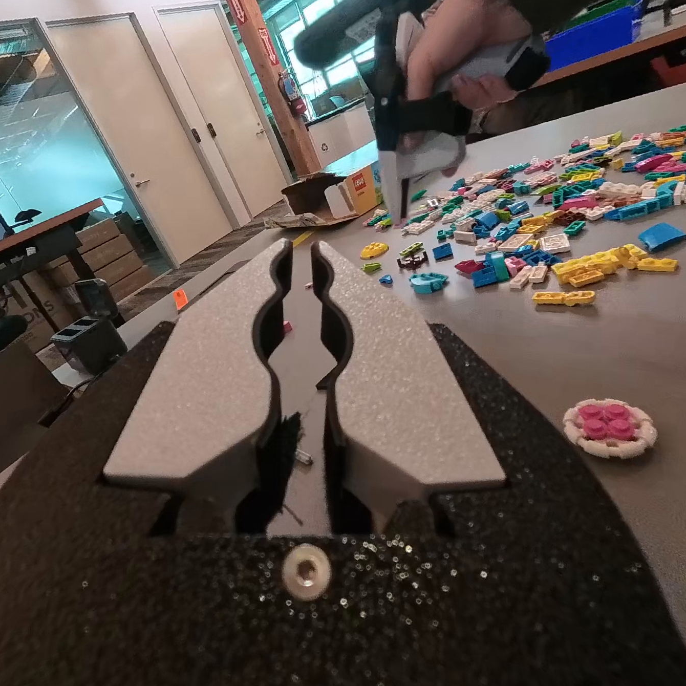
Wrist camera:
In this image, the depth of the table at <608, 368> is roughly 20.8 centimeters.
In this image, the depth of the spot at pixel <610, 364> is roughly 21.1 centimeters.
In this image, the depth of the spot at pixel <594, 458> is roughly 17.6 centimeters.
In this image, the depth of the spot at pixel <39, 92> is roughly 300.1 centimeters.
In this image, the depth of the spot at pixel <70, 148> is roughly 324.2 centimeters.
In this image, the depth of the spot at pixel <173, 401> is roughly 7.5 centimeters.
